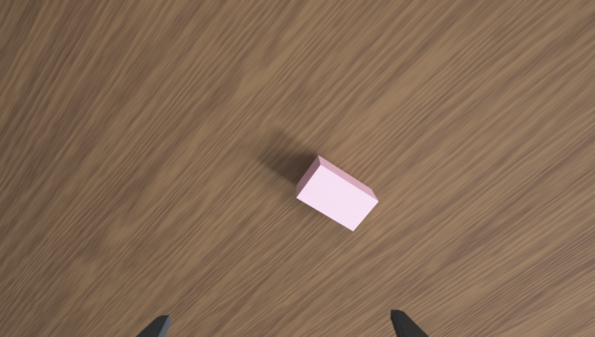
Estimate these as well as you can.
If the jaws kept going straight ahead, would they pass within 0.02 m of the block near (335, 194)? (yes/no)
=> no
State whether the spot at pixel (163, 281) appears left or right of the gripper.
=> left
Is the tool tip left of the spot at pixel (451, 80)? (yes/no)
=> yes
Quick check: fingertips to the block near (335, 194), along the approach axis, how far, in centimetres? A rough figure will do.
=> 8 cm
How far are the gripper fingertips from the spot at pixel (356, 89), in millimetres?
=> 130 mm
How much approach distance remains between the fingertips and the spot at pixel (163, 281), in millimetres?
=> 96 mm
